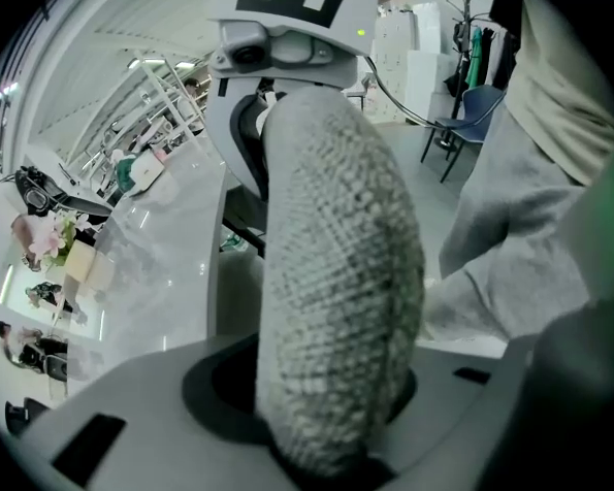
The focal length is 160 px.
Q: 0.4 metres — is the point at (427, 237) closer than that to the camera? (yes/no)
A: no
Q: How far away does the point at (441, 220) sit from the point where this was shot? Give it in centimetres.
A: Roughly 85.3 centimetres from the viewpoint.
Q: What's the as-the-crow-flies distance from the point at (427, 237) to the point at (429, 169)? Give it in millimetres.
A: It comes to 746 millimetres.
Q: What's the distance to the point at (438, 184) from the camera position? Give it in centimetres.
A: The camera is 99.8 centimetres from the point at (438, 184).
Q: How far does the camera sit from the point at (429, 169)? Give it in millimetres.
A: That's 1089 millimetres.
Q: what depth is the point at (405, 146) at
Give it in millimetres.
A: 1306 millimetres or so.
